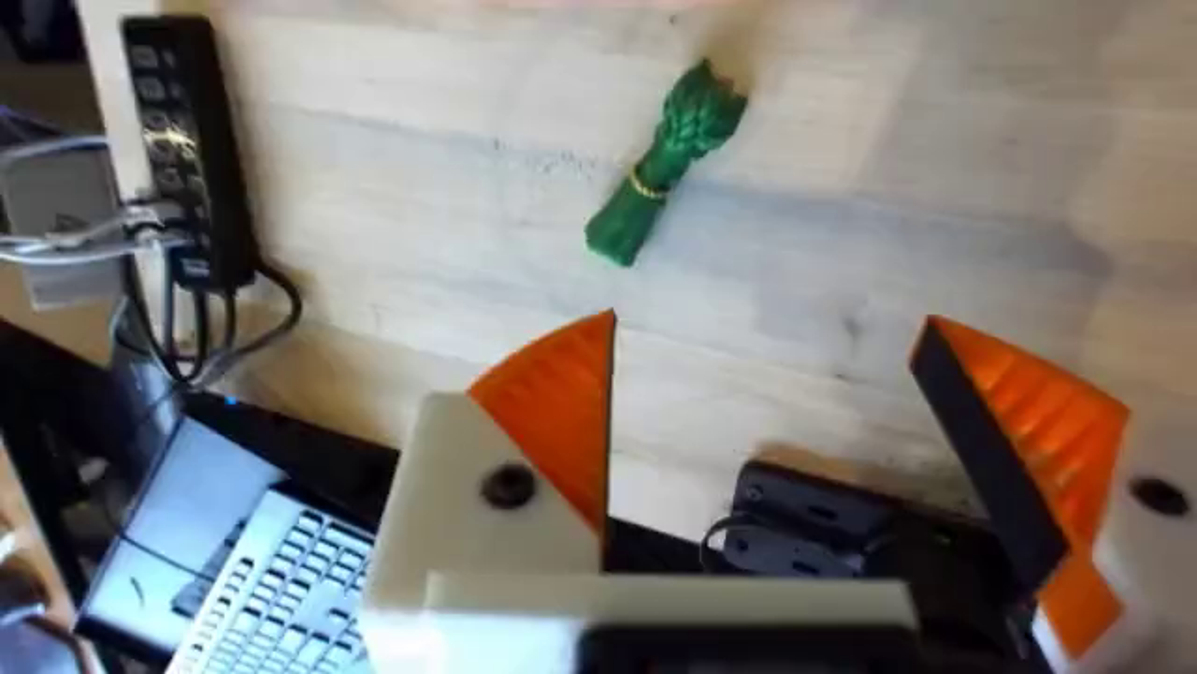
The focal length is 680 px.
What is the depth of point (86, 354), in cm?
72.6
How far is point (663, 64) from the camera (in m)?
0.32
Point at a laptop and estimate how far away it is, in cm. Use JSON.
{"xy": [223, 560], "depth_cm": 53.1}
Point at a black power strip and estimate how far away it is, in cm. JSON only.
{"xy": [187, 152], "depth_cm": 41.8}
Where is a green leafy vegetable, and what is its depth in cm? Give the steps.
Pixel: (666, 160)
Opposite edges: (600, 254), (724, 80)
Apparent size = sqrt((724 - 600)^2 + (254 - 80)^2) = 214 px
Physical size: about 9.6 cm
Depth = focal length * physical size / apparent size = 680 * 9.6 / 214 = 30.5 cm
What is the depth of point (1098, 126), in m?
0.26
